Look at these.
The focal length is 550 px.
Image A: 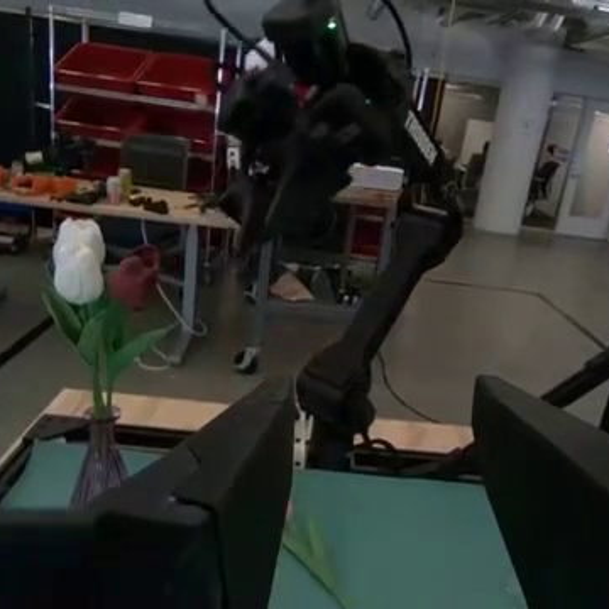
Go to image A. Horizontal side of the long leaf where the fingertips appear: right
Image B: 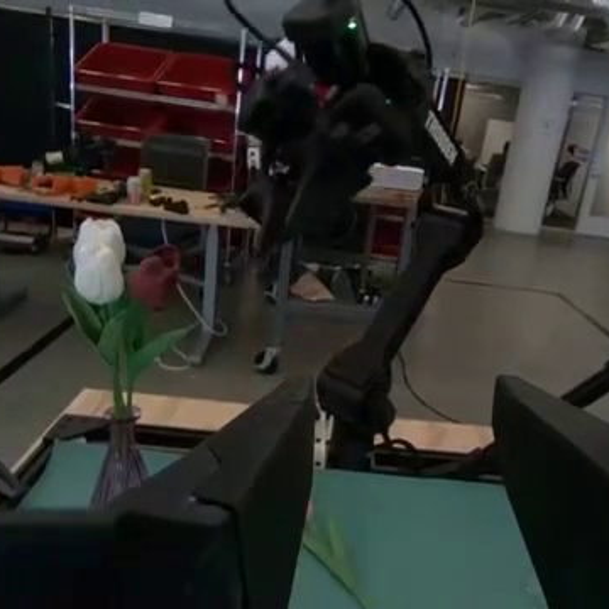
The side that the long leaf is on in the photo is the left.
